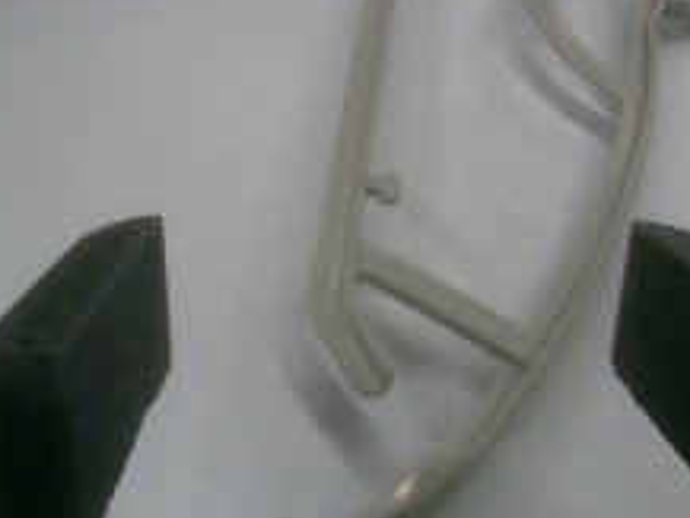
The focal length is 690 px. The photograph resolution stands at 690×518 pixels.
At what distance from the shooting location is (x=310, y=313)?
0.660 ft

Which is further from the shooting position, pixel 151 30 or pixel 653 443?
pixel 151 30

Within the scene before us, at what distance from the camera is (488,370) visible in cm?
18.8

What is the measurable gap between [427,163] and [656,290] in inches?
5.66

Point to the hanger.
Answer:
(618, 195)

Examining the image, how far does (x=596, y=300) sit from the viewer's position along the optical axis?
7.82 inches

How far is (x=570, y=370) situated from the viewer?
18.7cm

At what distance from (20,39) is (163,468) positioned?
7.95 inches

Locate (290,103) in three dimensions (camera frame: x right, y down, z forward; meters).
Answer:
(-0.020, -0.058, 0.252)

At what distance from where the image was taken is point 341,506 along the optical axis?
0.170m

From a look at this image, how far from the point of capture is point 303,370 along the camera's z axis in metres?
0.191

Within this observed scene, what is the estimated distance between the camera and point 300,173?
0.762ft

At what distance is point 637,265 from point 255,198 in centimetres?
14.9

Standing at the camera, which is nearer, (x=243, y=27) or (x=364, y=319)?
(x=364, y=319)

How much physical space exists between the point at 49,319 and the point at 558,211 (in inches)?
6.96

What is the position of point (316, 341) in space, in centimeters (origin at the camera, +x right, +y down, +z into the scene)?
(-0.8, 2.3, 19.6)

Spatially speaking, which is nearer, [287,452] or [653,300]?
[653,300]

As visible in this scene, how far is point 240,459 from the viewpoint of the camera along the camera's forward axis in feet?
0.582
